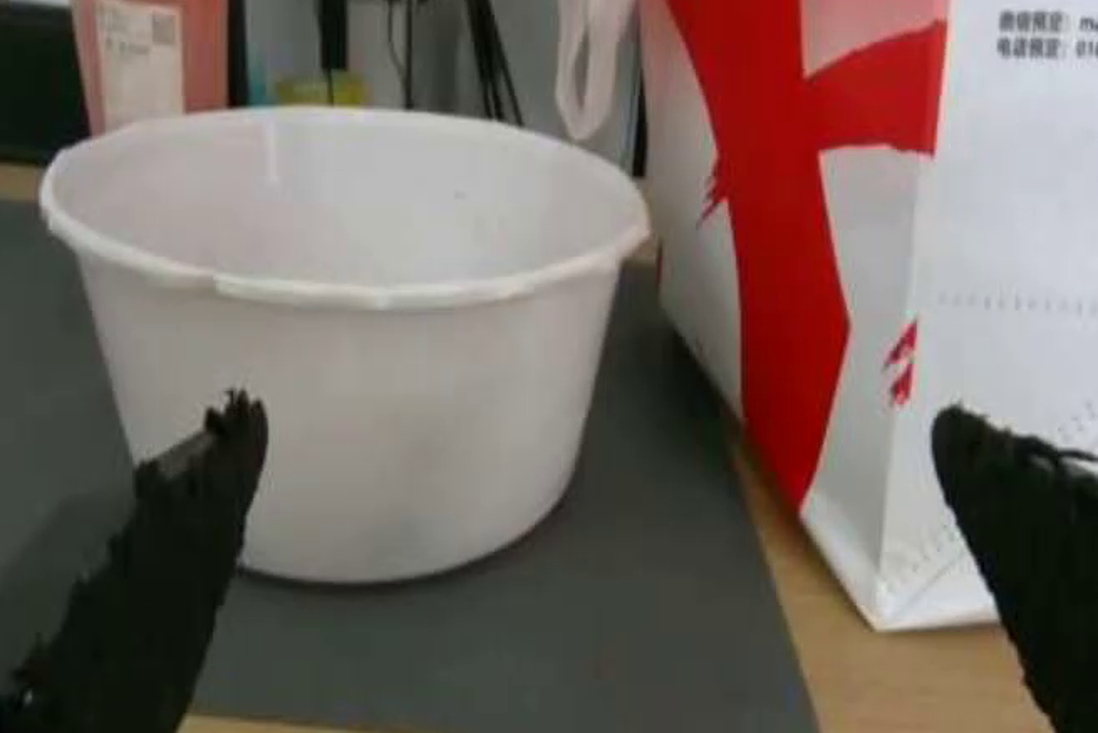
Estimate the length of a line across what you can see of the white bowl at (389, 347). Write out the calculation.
Physical size ≈ 17.3 cm
Endpoints: (98, 334), (598, 358)
Size in pixels = √((598 - 98)² + (358 - 334)²) = 501 px
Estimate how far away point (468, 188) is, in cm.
42.6
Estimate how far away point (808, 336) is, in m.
0.32
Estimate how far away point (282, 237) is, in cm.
42.6
